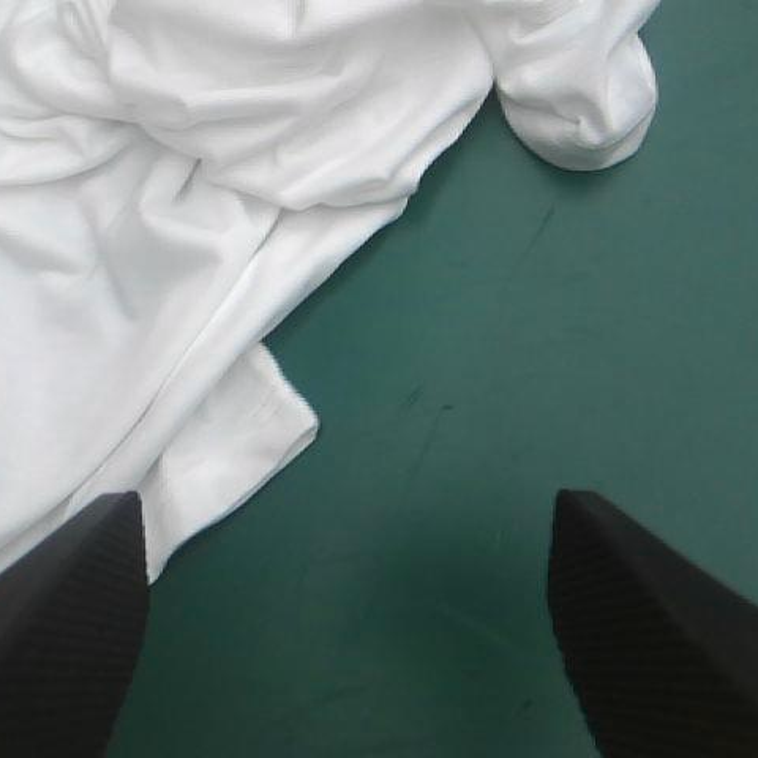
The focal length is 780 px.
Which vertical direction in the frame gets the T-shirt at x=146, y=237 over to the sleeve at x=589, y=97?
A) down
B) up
B
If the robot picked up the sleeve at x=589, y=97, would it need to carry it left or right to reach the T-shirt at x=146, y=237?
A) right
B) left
B
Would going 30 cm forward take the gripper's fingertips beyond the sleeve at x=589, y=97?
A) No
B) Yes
B
